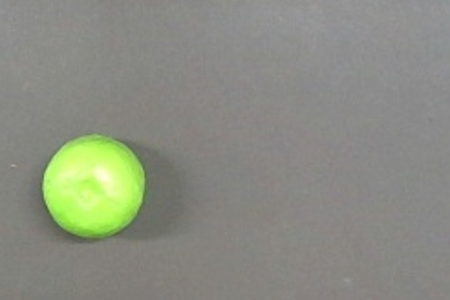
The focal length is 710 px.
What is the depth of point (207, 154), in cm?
57.0
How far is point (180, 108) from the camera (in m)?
0.562
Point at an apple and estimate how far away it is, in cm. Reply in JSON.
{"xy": [96, 187], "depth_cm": 50.5}
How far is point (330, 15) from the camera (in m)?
0.547
